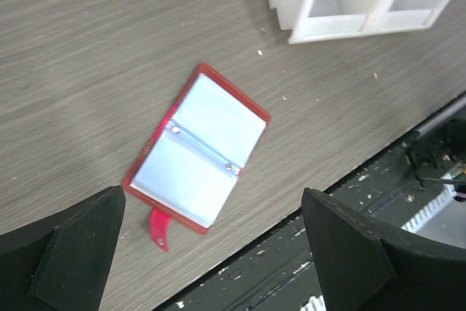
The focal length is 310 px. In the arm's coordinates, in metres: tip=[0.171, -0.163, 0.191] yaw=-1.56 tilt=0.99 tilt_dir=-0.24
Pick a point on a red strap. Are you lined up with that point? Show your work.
Red strap: pixel (160, 219)
Spot straight below the gripper: (153, 184)
Gap right in the image: about 0.008 m
Gap up in the image: about -0.036 m
Image right, in the arm's axes = (cos(yaw), sin(yaw)) = (cos(-1.56), sin(-1.56)) = (0.011, -1.000)
Image up, in the arm's axes = (-sin(yaw), cos(yaw)) = (1.000, 0.011)
Move = gap right * image right + gap up * image up = 0.008 * (0.011, -1.000) + (-0.036) * (1.000, 0.011) = (-0.036, -0.008) m
New position = tip + move = (0.171, -0.163) + (-0.036, -0.008) = (0.135, -0.171) m
Length of the move = sqrt((-0.036)^2 + (-0.008)^2) = 0.037 m
Lined up (within 0.02 m)? 0.037 >= 0.02, so no
